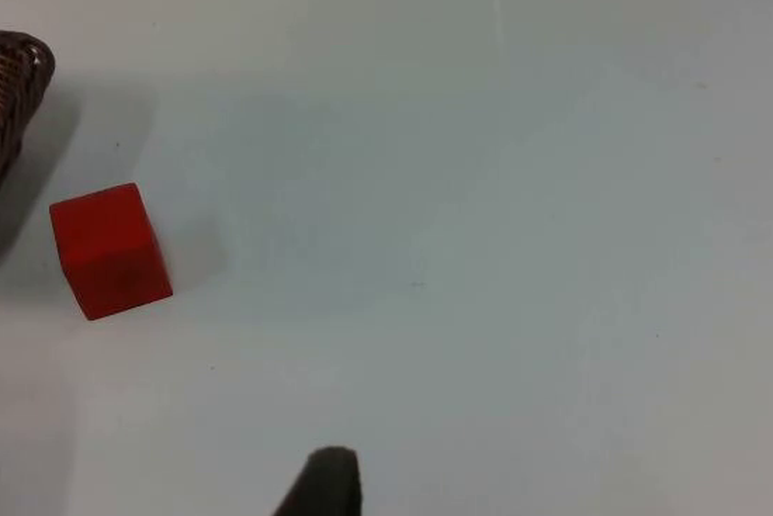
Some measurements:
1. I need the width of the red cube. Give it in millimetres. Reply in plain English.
Something like 49 mm.
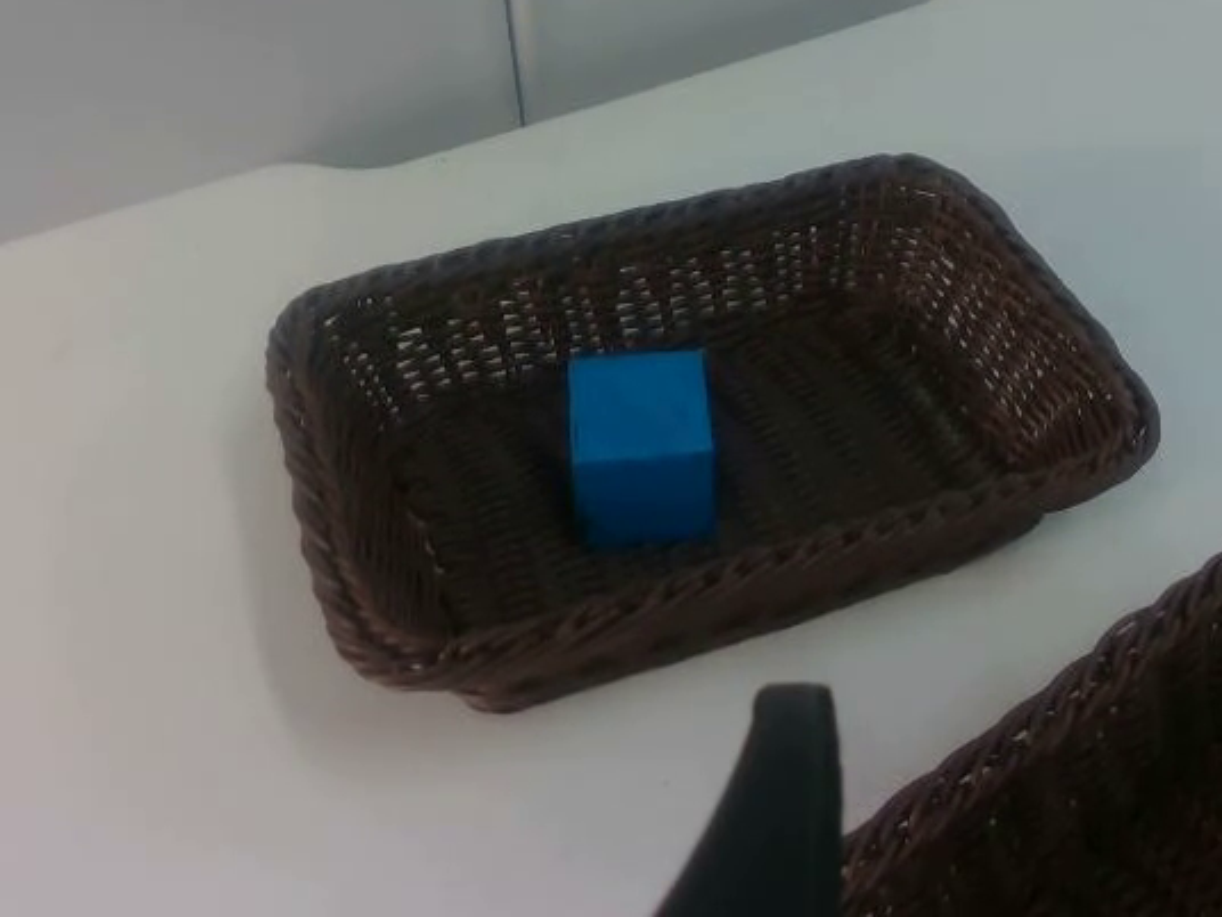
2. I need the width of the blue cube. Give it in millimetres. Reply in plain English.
Something like 50 mm.
